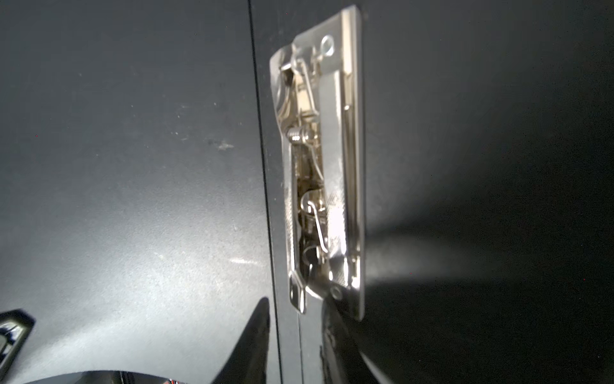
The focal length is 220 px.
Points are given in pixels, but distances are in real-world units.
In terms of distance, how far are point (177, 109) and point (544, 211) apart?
0.140 m

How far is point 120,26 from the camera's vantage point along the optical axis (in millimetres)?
113

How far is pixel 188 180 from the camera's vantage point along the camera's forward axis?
4.72 inches

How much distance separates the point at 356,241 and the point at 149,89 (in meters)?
0.126

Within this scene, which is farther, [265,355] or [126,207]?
[126,207]

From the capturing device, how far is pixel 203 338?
14.9 centimetres

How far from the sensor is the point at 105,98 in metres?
0.124

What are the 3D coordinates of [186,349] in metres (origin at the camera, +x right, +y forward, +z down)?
(-0.081, 0.158, 0.112)

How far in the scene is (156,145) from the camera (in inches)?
4.74

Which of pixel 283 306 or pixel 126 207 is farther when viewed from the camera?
pixel 126 207

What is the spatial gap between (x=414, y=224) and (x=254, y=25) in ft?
0.318

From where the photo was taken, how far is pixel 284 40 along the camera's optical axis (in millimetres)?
84

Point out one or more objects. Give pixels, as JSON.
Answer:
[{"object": "metal clip", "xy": [325, 166]}]

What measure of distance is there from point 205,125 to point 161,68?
36 millimetres

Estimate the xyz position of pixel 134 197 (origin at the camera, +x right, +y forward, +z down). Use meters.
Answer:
(-0.100, 0.133, 0.006)

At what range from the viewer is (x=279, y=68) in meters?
0.084

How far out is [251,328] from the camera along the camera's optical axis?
76mm

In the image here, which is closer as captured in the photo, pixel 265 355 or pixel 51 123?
pixel 265 355
